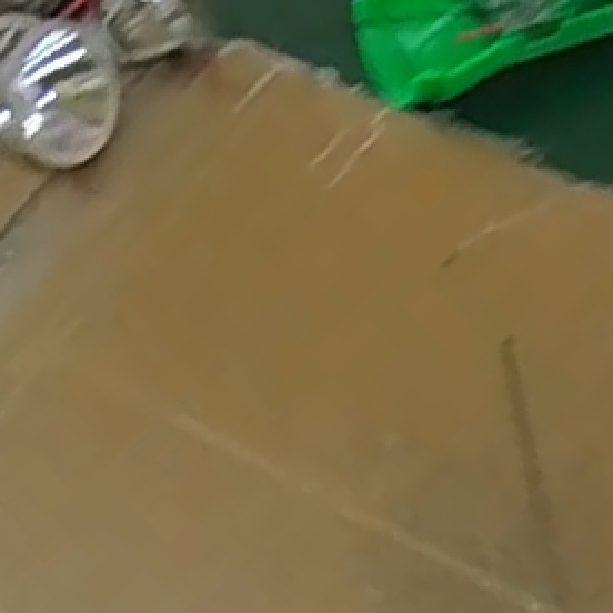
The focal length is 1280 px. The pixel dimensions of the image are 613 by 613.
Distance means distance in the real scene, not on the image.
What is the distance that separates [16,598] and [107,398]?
0.065m

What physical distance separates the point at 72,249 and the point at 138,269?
0.024 m

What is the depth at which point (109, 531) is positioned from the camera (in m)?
0.357

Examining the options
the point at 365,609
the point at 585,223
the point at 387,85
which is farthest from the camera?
the point at 387,85

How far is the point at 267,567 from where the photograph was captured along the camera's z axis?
0.345 m

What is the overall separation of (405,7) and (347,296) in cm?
11.1

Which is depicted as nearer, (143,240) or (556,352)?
(556,352)

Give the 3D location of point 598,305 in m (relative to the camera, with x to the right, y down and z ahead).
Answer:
(0.085, 0.000, 0.370)

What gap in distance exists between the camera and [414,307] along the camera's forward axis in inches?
15.07

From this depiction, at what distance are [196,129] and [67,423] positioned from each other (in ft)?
0.370

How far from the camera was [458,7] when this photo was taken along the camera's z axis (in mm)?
436

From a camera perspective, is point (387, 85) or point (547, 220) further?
point (387, 85)

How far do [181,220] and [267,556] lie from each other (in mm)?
118

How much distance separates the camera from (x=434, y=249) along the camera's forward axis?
39.3cm

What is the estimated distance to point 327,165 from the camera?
1.364 ft

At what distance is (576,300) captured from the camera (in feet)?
1.225

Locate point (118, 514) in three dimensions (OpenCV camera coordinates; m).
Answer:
(-0.053, 0.059, 0.359)

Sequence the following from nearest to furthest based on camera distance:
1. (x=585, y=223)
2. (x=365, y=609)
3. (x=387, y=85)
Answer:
(x=365, y=609)
(x=585, y=223)
(x=387, y=85)

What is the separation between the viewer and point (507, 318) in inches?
14.75

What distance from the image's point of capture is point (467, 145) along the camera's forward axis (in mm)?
414

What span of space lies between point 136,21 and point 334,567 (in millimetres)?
197

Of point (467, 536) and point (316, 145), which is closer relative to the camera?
point (467, 536)

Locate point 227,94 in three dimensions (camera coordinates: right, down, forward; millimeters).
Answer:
(-26, -71, 439)
